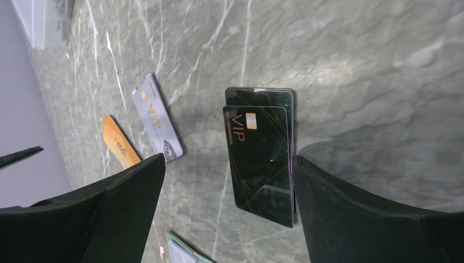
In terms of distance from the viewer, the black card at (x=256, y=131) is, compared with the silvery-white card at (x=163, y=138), closer.
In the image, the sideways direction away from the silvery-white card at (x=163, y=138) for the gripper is right.
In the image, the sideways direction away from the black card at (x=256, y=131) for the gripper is left.
